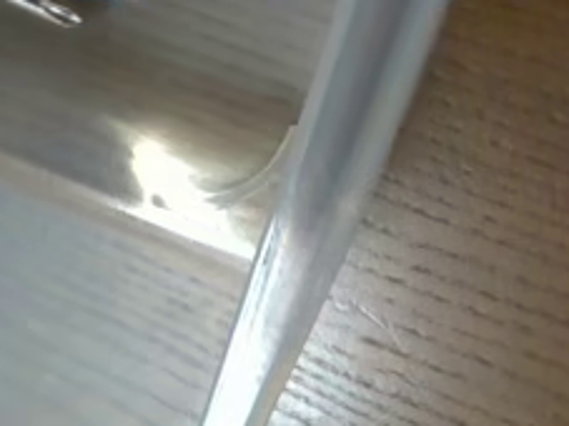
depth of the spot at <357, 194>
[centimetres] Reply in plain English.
Estimated at 17.3 centimetres.
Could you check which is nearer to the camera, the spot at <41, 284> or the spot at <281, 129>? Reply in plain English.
Looks like the spot at <281, 129>.
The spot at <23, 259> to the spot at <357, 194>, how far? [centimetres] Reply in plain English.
Just about 8.8 centimetres.
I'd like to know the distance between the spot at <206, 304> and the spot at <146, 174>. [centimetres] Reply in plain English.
About 3.4 centimetres apart.
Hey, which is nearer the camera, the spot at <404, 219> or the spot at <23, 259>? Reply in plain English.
The nearer one is the spot at <404, 219>.
